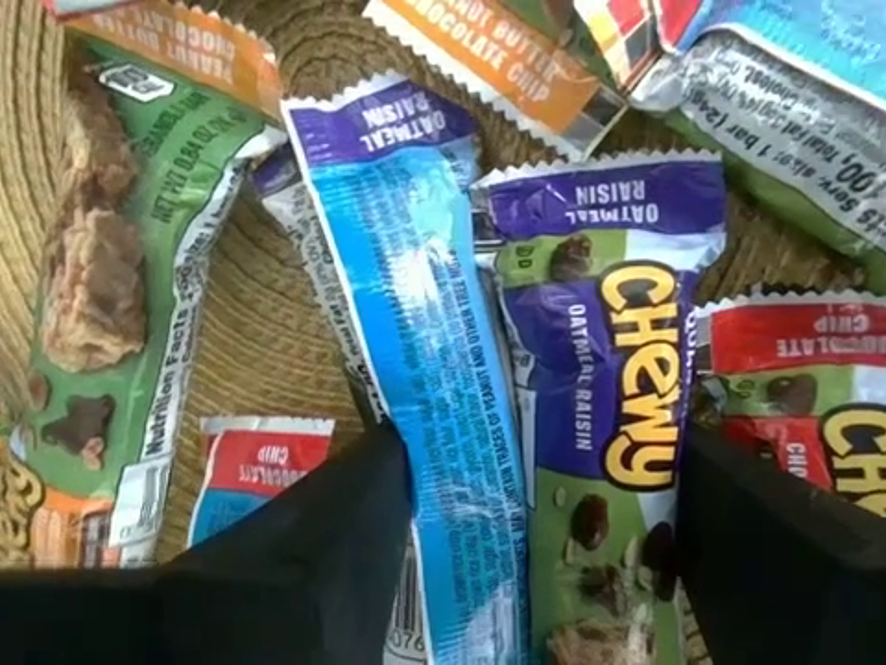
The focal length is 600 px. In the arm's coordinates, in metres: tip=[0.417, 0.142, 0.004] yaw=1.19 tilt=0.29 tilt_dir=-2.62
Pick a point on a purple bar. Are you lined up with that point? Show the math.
Purple bar: at (606, 399)
Spot straight below the gripper: (534, 435)
Error right in the image ≈ 0.013 m
Error up in the image ≈ 0.011 m
Image right, in the arm's axes = (cos(yaw), sin(yaw)) = (cos(1.19), sin(1.19)) = (0.372, 0.928)
Image up, in the arm's axes = (-sin(yaw), cos(yaw)) = (-0.928, 0.372)
Move = error right * image right + error up * image up = 0.013 * (0.372, 0.928) + 0.011 * (-0.928, 0.372) = (-0.005, 0.016) m
New position = tip + move = (0.417, 0.142) + (-0.005, 0.016) = (0.412, 0.158) m
Length of the move = sqrt((-0.005)^2 + 0.016^2) = 0.017 m
Lined up (within 0.02 m)? 0.017 < 0.02, so yes
